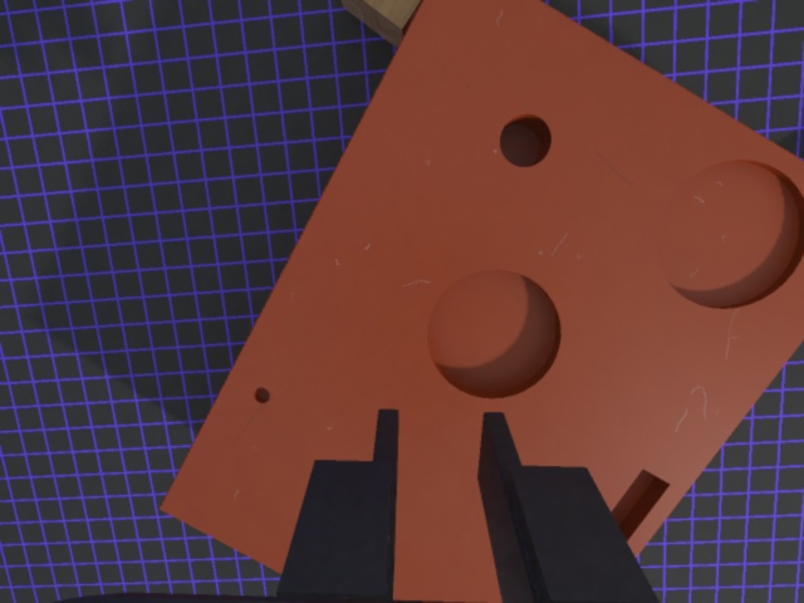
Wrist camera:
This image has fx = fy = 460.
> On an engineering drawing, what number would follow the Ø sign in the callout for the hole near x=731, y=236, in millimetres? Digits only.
47
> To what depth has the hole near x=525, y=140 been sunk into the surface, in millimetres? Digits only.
16
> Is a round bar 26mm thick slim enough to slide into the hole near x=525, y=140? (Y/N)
N
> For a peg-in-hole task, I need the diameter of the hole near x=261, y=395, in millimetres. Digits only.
6
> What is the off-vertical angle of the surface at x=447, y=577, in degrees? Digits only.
90
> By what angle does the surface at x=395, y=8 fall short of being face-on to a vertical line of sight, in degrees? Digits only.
0
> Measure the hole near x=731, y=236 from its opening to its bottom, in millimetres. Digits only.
4
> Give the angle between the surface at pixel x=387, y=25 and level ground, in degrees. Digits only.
89
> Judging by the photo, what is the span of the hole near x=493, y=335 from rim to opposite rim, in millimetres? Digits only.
45
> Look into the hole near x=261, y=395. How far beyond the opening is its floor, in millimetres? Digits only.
3
